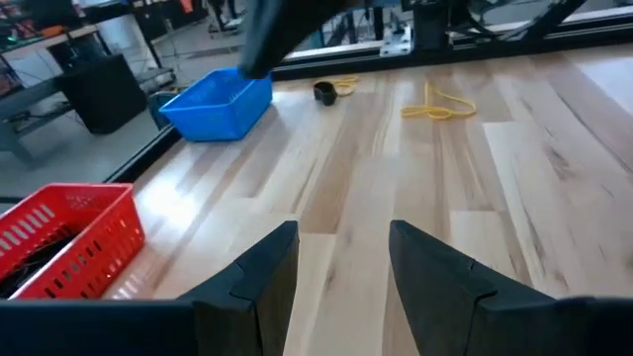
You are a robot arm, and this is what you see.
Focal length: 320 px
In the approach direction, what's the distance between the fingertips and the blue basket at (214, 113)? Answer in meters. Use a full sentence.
Depth-wise, along the approach, the blue basket at (214, 113) lies in front of the fingers by 0.311 m.
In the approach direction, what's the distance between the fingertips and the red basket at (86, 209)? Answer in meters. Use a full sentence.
Depth-wise, along the approach, the red basket at (86, 209) lies in front of the fingers by 0.177 m.
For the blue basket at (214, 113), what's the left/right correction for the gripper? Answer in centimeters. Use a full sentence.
The arm's lateral step to align the jaws with the blue basket at (214, 113) is 14.3 cm left.
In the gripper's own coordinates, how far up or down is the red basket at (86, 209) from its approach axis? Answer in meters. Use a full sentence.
In the tool frame, the vertical correction needed to align with the red basket at (86, 209) is 0.073 m down.
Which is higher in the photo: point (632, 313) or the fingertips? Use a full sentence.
The fingertips are higher in the photo.
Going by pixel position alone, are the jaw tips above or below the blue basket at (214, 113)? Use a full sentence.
In the image, the jaw tips are below the blue basket at (214, 113).
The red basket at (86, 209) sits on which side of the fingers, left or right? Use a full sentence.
From the hand's current position, the red basket at (86, 209) is to the left.
